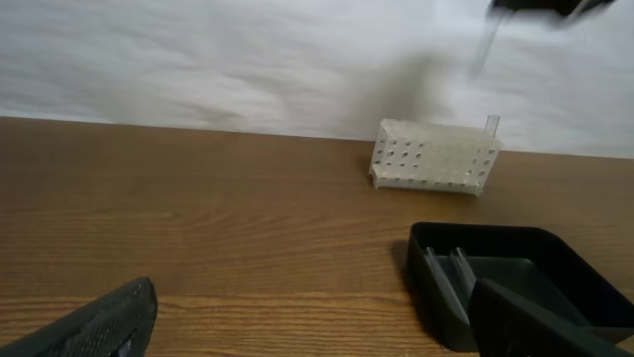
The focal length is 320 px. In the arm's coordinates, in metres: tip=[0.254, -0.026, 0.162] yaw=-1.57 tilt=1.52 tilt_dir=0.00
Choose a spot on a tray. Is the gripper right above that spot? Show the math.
Tray: at (515, 243)
Where the gripper would land: below the picture
Gap right in the picture ≈ 0.255 m
Gap up in the picture ≈ 0.235 m
Picture right, in the arm's axes = (cos(yaw), sin(yaw)) = (cos(-1.57), sin(-1.57)) = (0.001, -1.000)
Picture up, in the arm's axes = (-sin(yaw), cos(yaw)) = (1.000, 0.001)
Move = gap right * picture right + gap up * picture up = 0.255 * (0.001, -1.000) + 0.235 * (1.000, 0.001) = (0.235, -0.255) m
Goal = tip + move = (0.254, -0.026) + (0.235, -0.255) = (0.489, -0.281) m
Length of the move = sqrt(0.235^2 + (-0.255)^2) = 0.347 m
Lined up (within 0.02 m)? 0.347 >= 0.02, so no
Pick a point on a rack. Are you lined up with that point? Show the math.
Rack: at (434, 157)
Where the gripper would land: below the picture
Gap right in the picture ≈ 0.188 m
Gap up in the picture ≈ 0.379 m
Picture right, in the arm's axes = (cos(yaw), sin(yaw)) = (cos(-1.57), sin(-1.57)) = (0.001, -1.000)
Picture up, in the arm's axes = (-sin(yaw), cos(yaw)) = (1.000, 0.001)
Move = gap right * picture right + gap up * picture up = 0.188 * (0.001, -1.000) + 0.379 * (1.000, 0.001) = (0.379, -0.188) m
Goal = tip + move = (0.254, -0.026) + (0.379, -0.188) = (0.633, -0.214) m
Length of the move = sqrt(0.379^2 + (-0.188)^2) = 0.423 m
Lined up (within 0.02 m)? 0.423 >= 0.02, so no
